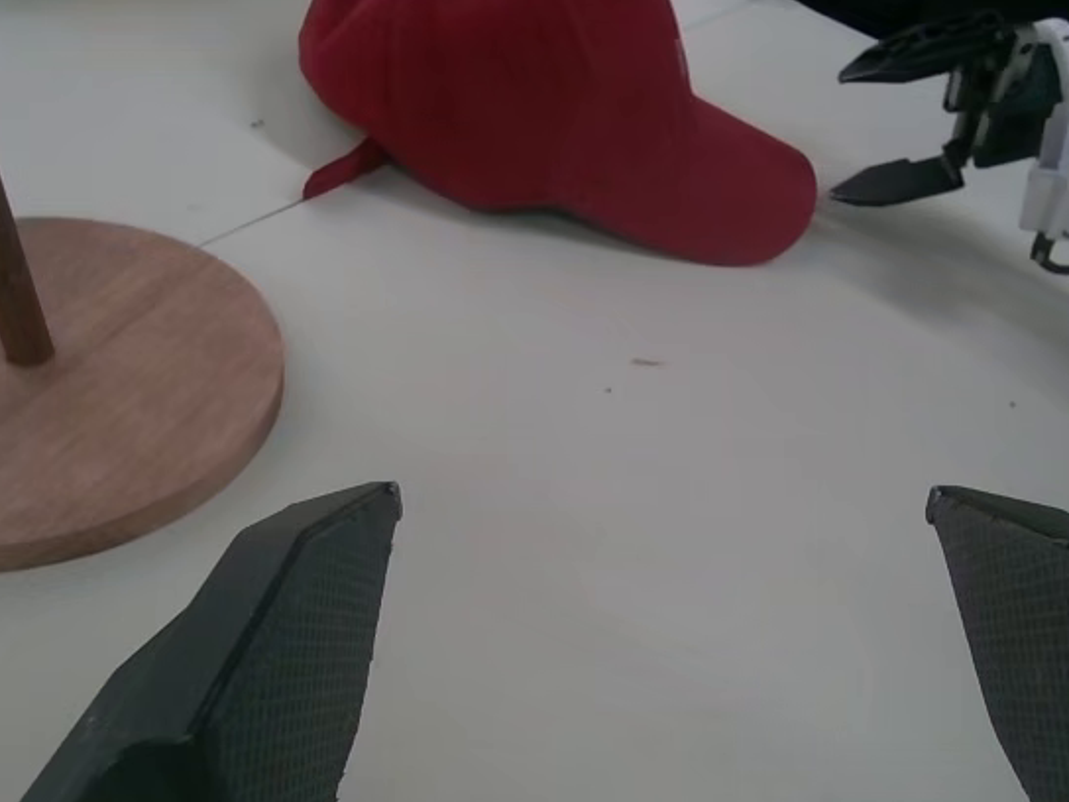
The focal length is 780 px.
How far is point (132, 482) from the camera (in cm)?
21.8
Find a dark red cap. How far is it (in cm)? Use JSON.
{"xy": [523, 93], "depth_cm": 34.1}
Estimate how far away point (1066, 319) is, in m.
0.42
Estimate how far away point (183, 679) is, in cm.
6.0
